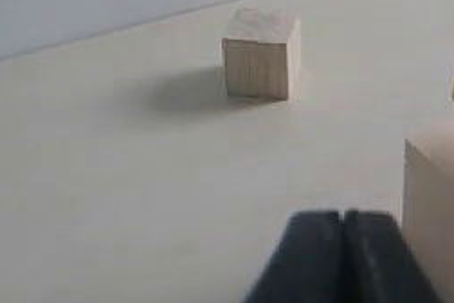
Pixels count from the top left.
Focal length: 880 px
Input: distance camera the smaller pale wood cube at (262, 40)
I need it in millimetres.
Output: Approximately 649 millimetres
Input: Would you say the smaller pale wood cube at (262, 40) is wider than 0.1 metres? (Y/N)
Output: N
